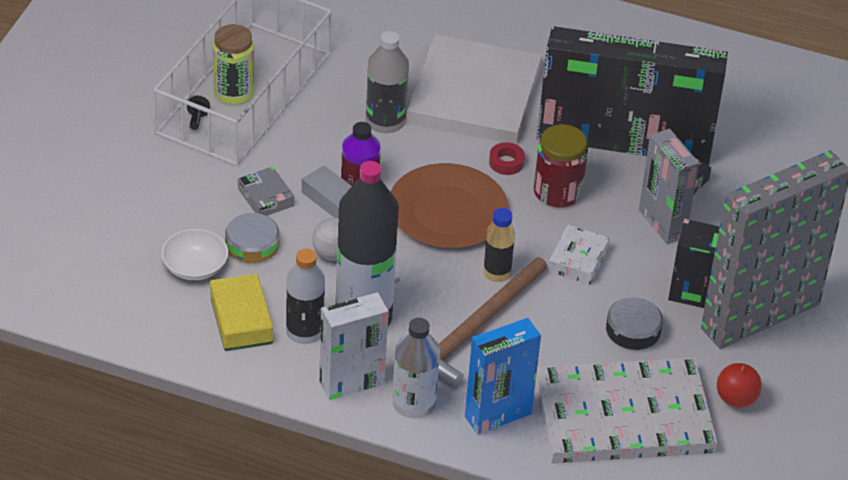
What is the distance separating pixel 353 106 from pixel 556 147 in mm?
399

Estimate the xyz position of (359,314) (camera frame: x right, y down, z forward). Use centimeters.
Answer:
(-9.3, 10.7, 358.2)

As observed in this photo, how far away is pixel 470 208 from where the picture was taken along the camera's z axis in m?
3.970

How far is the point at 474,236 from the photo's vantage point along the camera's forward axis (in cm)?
391.5

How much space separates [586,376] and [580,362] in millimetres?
55

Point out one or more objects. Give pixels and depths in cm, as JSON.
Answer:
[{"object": "box", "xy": [474, 89], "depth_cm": 413.3}]

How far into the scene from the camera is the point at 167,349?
3733mm

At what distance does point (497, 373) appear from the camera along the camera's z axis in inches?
140.33

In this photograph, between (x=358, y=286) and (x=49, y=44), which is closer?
(x=358, y=286)

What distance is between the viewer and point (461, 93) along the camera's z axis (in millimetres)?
4124

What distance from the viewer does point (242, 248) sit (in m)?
3.843

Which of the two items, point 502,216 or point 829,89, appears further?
point 829,89

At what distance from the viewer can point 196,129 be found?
405.4 cm

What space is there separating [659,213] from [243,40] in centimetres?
73.2

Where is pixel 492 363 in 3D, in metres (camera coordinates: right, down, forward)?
(0.098, 0.176, 3.542)

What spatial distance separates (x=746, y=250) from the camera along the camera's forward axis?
3.642 m

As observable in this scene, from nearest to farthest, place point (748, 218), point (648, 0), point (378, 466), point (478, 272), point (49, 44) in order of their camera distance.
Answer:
1. point (748, 218)
2. point (478, 272)
3. point (49, 44)
4. point (378, 466)
5. point (648, 0)

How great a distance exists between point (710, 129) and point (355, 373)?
2.512ft
